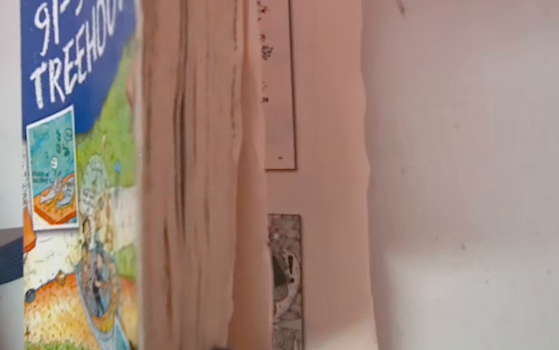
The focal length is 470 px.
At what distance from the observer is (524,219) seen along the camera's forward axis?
19.2cm

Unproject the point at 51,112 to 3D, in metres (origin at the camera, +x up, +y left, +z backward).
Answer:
(0.019, 0.074, -0.140)

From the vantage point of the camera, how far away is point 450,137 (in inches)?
7.81

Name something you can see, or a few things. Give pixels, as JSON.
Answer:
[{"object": "cream printed page", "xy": [311, 202]}]

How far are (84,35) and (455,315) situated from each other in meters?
0.166

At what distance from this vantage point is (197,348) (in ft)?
0.275

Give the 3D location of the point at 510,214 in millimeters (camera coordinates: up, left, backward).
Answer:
(-11, -80, -193)

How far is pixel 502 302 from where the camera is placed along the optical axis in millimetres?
196

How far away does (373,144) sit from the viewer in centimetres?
20.8

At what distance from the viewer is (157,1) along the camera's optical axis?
80 mm

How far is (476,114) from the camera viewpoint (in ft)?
0.639

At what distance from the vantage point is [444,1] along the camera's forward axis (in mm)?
196
